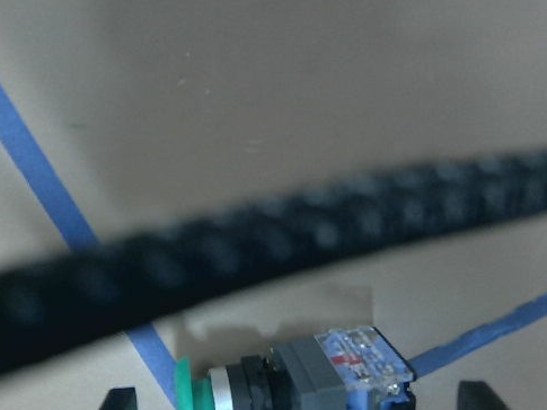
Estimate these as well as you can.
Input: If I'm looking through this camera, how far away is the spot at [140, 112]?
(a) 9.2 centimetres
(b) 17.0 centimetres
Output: (b) 17.0 centimetres
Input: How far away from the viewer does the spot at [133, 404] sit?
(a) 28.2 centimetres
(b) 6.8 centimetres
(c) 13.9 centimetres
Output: (c) 13.9 centimetres
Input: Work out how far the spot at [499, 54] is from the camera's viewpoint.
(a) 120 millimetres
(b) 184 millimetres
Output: (b) 184 millimetres
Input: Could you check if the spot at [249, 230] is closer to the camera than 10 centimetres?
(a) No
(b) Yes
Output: (a) No
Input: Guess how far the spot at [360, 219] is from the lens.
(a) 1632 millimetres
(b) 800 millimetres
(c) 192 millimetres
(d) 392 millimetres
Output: (c) 192 millimetres
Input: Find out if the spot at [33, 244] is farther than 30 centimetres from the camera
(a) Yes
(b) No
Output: (b) No
